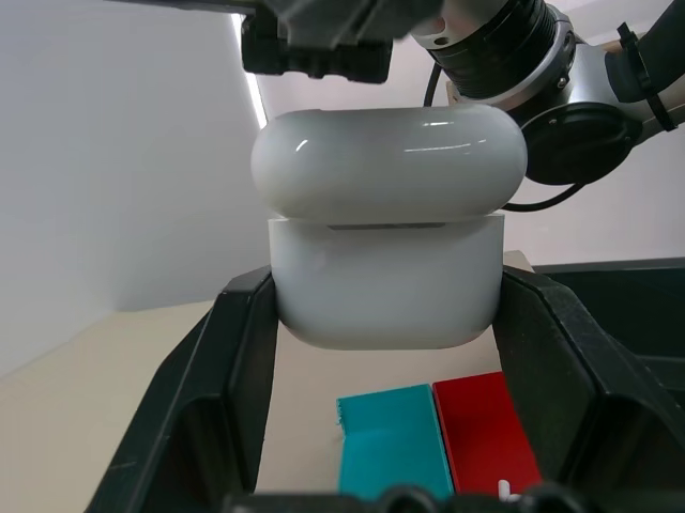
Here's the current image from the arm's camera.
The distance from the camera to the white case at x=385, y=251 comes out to 0.084m.
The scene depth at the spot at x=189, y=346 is 0.067m.
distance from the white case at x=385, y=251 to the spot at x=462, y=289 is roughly 0.017m
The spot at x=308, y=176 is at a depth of 0.075m.
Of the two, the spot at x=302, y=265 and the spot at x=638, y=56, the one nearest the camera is the spot at x=302, y=265.
